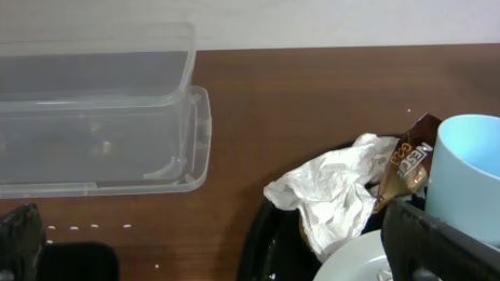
Input: Relative to the gripper, how far over to the left or right is the blue cup? A rough figure will do. Spell it out.
Output: Seventeen centimetres to the right
Input: Robot self-check: advance 22 centimetres in gripper direction; still short of the blue cup?
Output: No
